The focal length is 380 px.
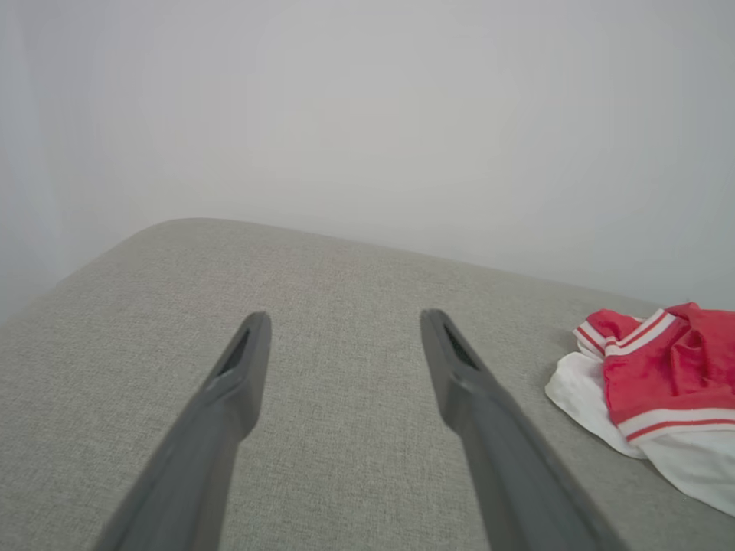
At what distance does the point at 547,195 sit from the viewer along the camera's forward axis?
644 millimetres

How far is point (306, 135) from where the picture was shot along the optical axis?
608 mm

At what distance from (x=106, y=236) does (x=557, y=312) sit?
31.94 inches

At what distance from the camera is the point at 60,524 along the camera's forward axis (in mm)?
177

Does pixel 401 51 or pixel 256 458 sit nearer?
pixel 256 458

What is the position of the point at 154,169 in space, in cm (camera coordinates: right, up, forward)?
(-38.4, 19.1, 65.3)

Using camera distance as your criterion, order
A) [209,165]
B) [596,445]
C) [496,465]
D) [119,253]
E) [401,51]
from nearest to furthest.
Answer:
1. [496,465]
2. [596,445]
3. [119,253]
4. [401,51]
5. [209,165]

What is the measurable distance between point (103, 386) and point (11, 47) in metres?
0.681

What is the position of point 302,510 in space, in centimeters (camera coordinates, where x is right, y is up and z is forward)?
(-3.6, -13.1, 21.0)

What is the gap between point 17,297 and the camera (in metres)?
0.706

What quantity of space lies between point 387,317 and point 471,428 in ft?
0.925

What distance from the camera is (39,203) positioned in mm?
691

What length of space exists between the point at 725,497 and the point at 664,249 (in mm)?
564

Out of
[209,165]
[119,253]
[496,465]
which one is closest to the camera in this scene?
[496,465]

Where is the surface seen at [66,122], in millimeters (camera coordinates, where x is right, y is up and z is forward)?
(-532, 270, 619)

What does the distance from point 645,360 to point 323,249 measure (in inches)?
13.25

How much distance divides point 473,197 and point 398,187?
0.421 feet

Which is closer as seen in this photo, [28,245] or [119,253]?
[119,253]

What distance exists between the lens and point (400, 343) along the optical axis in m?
0.327

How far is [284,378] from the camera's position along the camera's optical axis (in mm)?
276

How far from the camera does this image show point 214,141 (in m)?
0.622

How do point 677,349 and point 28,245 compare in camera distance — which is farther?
point 28,245

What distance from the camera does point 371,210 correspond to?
66.6 centimetres
